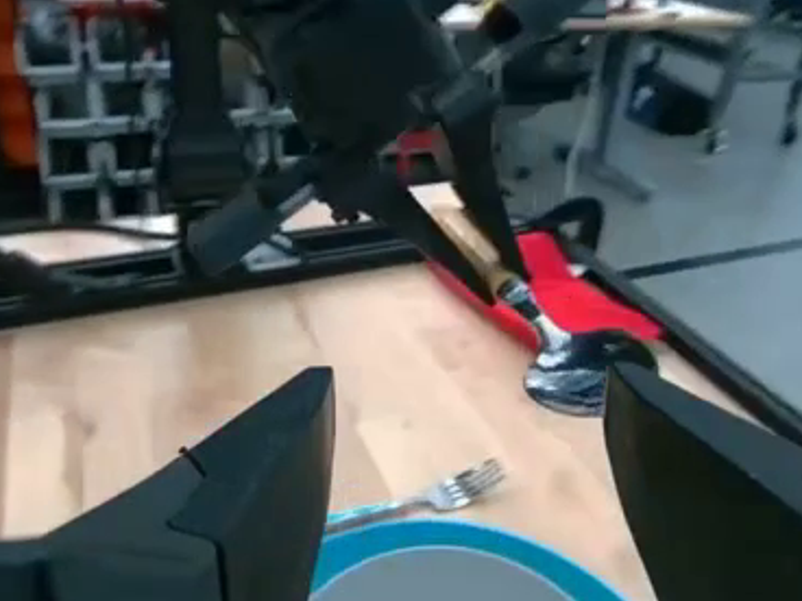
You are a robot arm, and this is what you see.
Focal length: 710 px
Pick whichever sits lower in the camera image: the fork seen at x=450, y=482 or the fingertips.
the fork seen at x=450, y=482
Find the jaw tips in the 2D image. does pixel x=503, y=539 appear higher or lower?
lower
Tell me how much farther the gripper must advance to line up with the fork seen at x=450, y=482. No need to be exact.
12 in
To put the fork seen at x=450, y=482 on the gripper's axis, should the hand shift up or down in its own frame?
down
